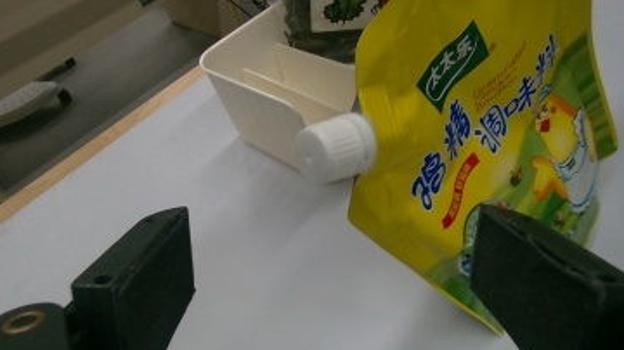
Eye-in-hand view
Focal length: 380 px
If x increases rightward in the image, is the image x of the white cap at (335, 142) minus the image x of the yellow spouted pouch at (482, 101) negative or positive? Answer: negative
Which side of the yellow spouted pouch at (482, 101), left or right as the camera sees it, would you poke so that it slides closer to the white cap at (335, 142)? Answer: right
